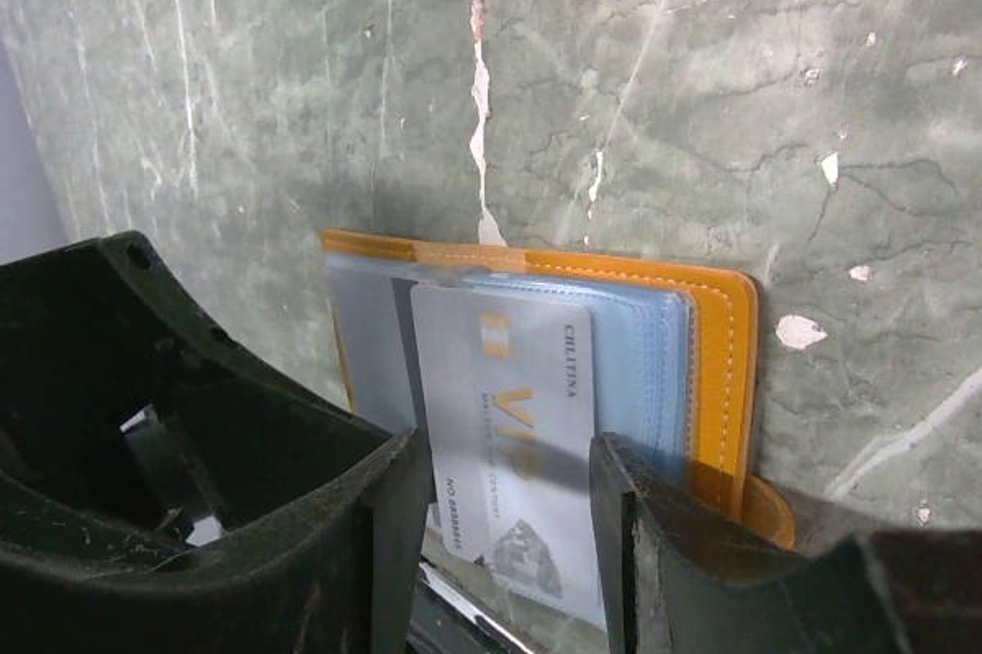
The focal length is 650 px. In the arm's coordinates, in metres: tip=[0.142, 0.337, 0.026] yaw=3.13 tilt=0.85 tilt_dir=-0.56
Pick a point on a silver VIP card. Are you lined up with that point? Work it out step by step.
Silver VIP card: at (503, 358)
Going straight down, the gripper lands at: (553, 421)
Offset right in the picture ≈ -0.016 m
Offset up in the picture ≈ 0.012 m
Picture right, in the arm's axes = (cos(yaw), sin(yaw)) = (cos(3.13), sin(3.13)) = (-1.000, 0.012)
Picture up, in the arm's axes = (-sin(yaw), cos(yaw)) = (-0.012, -1.000)
Move = offset right * picture right + offset up * picture up = -0.016 * (-1.000, 0.012) + 0.012 * (-0.012, -1.000) = (0.016, -0.012) m
Target = tip + move = (0.142, 0.337) + (0.016, -0.012) = (0.158, 0.325) m
Distance to move = sqrt(0.016^2 + (-0.012)^2) = 0.02000 m
Lined up (within 0.02 m)? 0.02000 >= 0.02, so no
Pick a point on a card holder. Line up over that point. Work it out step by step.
Card holder: at (722, 378)
Going straight down, the gripper lands at: (553, 421)
Offset right in the picture ≈ 0.039 m
Offset up in the picture ≈ 0.024 m
Picture right, in the arm's axes = (cos(yaw), sin(yaw)) = (cos(3.13), sin(3.13)) = (-1.000, 0.012)
Picture up, in the arm's axes = (-sin(yaw), cos(yaw)) = (-0.012, -1.000)
Move = offset right * picture right + offset up * picture up = 0.039 * (-1.000, 0.012) + 0.024 * (-0.012, -1.000) = (-0.039, -0.024) m
Target = tip + move = (0.142, 0.337) + (-0.039, -0.024) = (0.103, 0.313) m
Distance to move = sqrt((-0.039)^2 + (-0.024)^2) = 0.046 m
Lined up already (within 0.02 m)? 0.046 >= 0.02, so no
